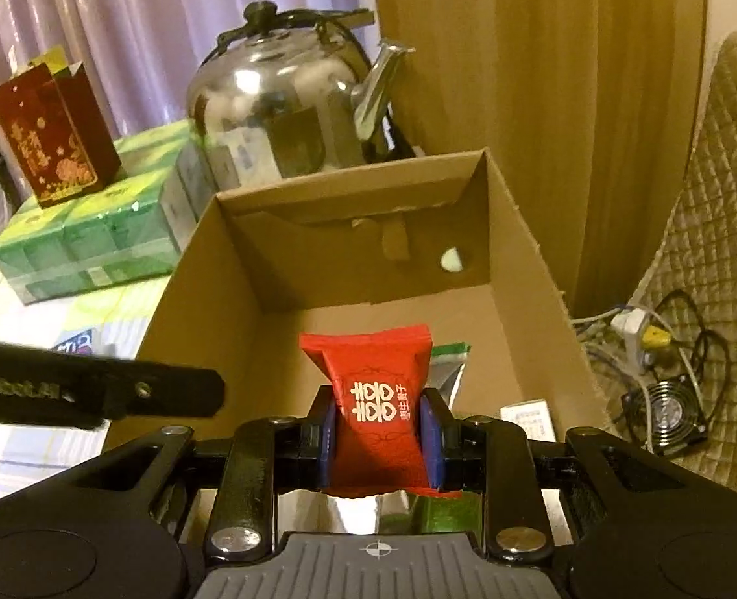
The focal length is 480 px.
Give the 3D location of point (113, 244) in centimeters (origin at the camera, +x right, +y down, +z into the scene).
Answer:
(-27.9, -5.8, 47.8)

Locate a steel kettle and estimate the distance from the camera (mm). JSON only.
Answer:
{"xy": [281, 107], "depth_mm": 470}

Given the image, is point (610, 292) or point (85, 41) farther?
point (85, 41)

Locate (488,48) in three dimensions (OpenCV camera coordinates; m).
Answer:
(0.157, -0.328, 0.565)

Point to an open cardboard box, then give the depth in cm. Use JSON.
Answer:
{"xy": [353, 178], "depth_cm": 34.6}

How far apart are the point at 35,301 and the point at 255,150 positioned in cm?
35.2

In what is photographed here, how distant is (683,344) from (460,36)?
55.4 centimetres

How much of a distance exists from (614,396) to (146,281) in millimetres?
654

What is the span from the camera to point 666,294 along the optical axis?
68.0 centimetres

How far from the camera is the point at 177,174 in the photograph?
515 millimetres

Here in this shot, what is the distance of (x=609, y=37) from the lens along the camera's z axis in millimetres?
549

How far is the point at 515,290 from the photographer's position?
315 millimetres

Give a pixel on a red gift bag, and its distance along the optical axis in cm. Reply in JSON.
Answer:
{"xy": [48, 133], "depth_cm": 43.9}

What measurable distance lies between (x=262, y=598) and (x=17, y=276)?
24.48 inches

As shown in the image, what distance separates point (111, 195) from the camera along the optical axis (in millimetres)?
491

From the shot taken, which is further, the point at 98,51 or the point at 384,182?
the point at 98,51

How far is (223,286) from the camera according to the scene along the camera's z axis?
0.357 m

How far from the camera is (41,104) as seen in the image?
1.364 ft

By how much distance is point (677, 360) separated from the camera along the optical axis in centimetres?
63.2

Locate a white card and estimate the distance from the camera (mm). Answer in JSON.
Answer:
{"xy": [528, 411], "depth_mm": 236}

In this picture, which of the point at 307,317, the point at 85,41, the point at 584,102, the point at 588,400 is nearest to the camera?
the point at 588,400
